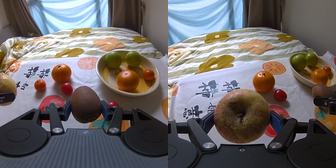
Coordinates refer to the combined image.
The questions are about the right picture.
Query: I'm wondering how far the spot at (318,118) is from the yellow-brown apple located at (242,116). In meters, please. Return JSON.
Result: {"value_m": 0.234}
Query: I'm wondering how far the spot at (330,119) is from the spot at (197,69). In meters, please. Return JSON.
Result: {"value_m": 0.776}
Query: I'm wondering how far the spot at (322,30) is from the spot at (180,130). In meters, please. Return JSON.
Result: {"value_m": 1.221}
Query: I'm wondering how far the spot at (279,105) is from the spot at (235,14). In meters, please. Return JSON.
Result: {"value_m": 1.539}
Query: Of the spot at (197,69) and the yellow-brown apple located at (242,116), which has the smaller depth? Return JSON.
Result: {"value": "yellow-brown apple located at (242,116)"}
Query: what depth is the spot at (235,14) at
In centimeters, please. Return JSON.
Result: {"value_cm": 138.0}
